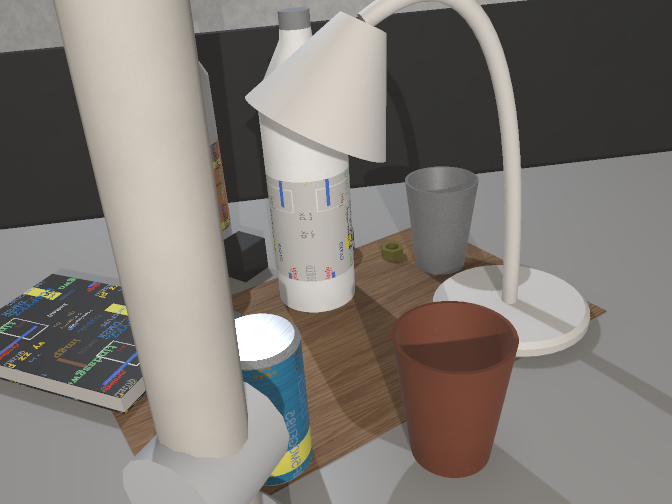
Query: Find the distance between the cup at column 450, row 399 and the camera. A rough figure will do.
Result: 440mm
Query: Next, the distance between the cup at column 450, row 399 and the bottle at column 307, row 199. A rough figure will do.
Result: 271mm
Query: how far away is the book at column 59, row 344 from the camera in this shot
A rough figure will do.
Result: 638mm
Query: Depth of the bottle at column 307, row 199 from the viewer? A rough figure will do.
Result: 635mm
Query: distance the book at column 59, row 344 and the nut at column 392, row 251
A rough figure will do.
Result: 394mm
Query: So how far away from us is the nut at column 392, row 251 in this picture? A rough figure will do.
Result: 785mm
